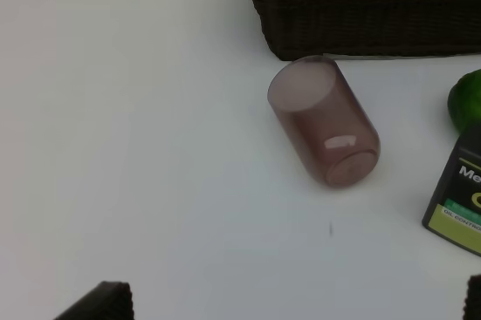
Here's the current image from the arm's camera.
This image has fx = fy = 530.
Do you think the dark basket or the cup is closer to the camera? the cup
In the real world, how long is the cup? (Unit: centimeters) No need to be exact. 11 cm
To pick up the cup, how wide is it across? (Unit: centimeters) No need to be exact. 6 cm
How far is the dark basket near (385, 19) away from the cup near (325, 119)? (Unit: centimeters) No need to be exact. 14 cm
